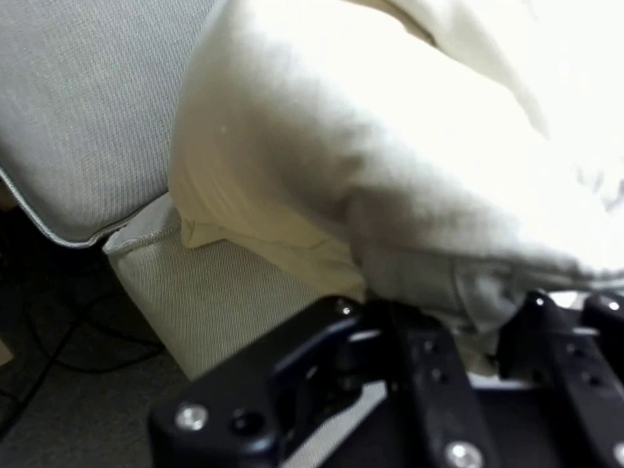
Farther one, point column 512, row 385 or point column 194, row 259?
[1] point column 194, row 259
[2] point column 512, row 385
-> [1]
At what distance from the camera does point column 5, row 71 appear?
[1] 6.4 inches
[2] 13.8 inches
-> [2]
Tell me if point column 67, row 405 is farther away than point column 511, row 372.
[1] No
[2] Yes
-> [2]
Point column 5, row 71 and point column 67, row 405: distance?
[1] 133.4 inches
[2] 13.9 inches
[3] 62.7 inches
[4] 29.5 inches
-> [4]
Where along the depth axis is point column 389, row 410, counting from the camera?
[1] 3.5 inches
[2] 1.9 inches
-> [1]
